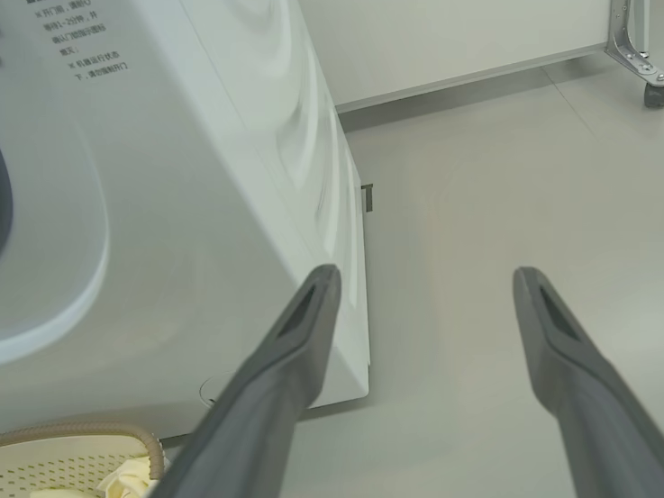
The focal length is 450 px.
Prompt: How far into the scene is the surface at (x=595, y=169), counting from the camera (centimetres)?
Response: 70.9 cm.

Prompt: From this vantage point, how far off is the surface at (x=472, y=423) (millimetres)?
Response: Looks like 482 mm.

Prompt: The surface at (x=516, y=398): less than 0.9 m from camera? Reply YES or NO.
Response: YES

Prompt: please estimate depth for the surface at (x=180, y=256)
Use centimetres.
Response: The surface at (x=180, y=256) sits about 34.9 cm away.

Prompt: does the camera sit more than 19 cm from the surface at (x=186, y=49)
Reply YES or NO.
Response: YES

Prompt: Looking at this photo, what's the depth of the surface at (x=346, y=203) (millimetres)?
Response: 649 mm or so.

